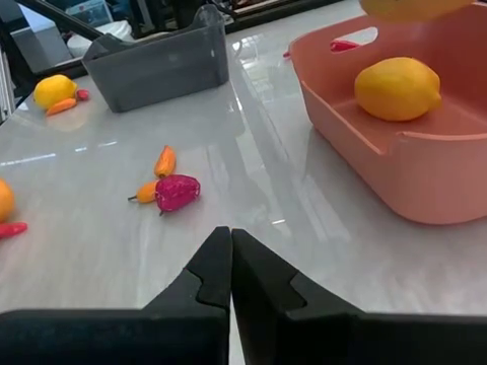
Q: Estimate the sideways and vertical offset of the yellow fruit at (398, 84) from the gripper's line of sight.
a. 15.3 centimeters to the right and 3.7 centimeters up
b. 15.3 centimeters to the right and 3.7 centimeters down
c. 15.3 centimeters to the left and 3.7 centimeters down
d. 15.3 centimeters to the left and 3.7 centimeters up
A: a
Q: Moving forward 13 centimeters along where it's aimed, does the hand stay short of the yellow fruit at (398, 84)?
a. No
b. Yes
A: b
